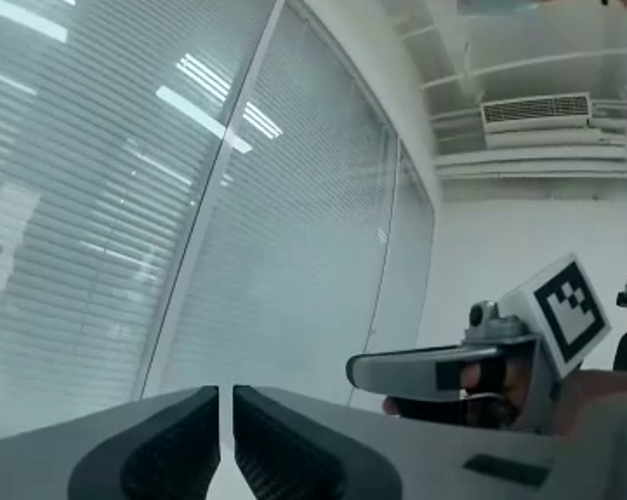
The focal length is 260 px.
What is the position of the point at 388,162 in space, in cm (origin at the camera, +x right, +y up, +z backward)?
(43.8, 49.3, -152.8)

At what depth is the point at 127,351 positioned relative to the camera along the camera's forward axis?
42.9 centimetres

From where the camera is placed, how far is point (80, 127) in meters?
0.338

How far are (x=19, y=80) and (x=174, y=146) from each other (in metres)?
0.350

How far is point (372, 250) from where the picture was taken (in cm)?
135.2

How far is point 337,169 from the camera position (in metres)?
1.071

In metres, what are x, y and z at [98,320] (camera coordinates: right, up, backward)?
(-0.406, -0.140, -0.380)

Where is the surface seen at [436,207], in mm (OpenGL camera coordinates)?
(1143, 386, -2477)

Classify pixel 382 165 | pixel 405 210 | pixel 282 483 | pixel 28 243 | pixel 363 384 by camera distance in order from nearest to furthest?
pixel 282 483 → pixel 363 384 → pixel 28 243 → pixel 382 165 → pixel 405 210

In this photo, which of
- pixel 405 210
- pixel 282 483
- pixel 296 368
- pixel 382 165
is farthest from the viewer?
pixel 405 210

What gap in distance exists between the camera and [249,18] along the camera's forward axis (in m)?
0.686

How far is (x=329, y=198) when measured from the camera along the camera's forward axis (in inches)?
40.05

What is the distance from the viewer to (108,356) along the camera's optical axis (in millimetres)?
394

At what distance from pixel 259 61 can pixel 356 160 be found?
2.054ft

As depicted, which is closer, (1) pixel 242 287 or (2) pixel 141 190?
(2) pixel 141 190

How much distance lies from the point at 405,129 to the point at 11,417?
7.462 feet

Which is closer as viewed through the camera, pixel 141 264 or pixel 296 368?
pixel 141 264

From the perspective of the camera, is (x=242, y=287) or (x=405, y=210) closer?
(x=242, y=287)

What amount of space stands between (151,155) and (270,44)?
0.607m

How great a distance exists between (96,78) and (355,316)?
1.262 metres

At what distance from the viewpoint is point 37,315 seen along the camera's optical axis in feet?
0.926

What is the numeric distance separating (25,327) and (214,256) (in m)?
0.443

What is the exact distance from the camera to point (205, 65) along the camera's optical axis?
1.855ft
